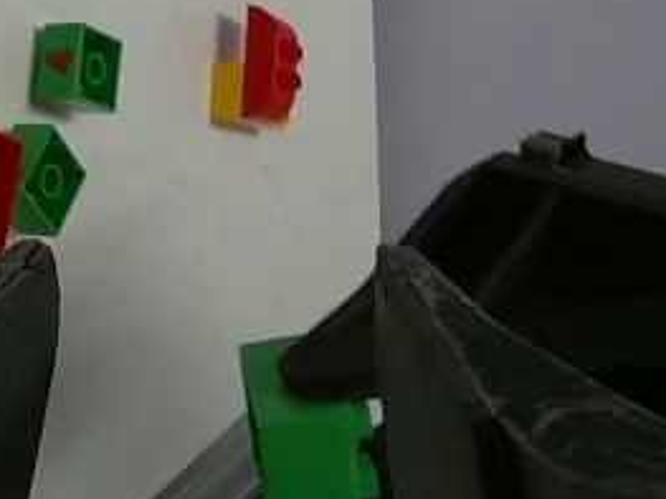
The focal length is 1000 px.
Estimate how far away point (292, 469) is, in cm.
20.2
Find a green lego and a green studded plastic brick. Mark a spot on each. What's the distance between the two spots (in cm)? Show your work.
Green lego: at (51, 176), depth ≈ 39.0 cm
Green studded plastic brick: at (74, 56), depth ≈ 40.0 cm
Gap in the image plane ≈ 4.8 cm
Depth gap = 40.0 − 39.0 = 1.0 cm
Straight-line distance = √(gap in the image plane² + depth gap²) = √(4.8² + 1.0²) = 4.9 cm
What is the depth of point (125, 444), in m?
0.48
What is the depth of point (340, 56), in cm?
75.0
